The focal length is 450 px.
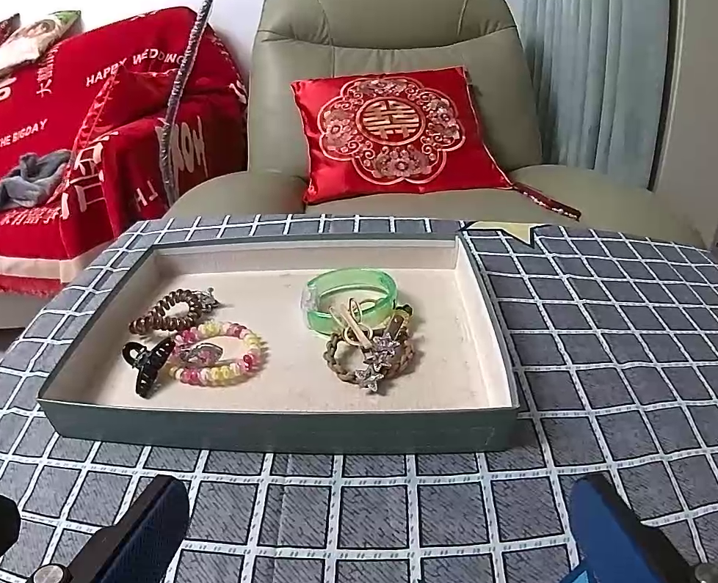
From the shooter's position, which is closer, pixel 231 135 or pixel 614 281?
pixel 614 281

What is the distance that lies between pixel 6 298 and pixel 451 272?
48.88 inches

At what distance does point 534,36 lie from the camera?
126.3 cm

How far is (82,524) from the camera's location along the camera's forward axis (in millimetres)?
190

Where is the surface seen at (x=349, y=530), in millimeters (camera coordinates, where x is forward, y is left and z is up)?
(195, 5, -114)

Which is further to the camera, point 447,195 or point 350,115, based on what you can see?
point 350,115

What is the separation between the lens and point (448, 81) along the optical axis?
0.996 meters

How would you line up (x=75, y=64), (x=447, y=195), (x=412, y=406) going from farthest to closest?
(x=75, y=64)
(x=447, y=195)
(x=412, y=406)

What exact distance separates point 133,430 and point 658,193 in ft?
3.835

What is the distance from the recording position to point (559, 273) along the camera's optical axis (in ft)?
1.324

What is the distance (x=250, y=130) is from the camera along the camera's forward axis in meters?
1.134

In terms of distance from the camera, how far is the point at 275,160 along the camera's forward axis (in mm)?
1098

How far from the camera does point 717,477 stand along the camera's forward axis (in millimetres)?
194

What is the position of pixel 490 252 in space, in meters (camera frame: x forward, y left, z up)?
(0.439, -0.130, 0.041)

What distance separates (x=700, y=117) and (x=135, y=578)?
124.6 cm

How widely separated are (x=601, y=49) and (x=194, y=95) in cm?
118.0

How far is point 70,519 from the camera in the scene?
192 millimetres

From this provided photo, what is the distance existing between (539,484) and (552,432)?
0.133 feet

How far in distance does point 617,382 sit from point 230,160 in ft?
4.352

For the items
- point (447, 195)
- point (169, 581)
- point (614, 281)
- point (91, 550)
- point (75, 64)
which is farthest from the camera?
point (75, 64)

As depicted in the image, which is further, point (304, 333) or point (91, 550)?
point (304, 333)

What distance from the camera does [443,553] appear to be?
0.594 ft

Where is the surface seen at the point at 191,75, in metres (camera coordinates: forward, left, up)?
(1.318, 0.557, 0.734)
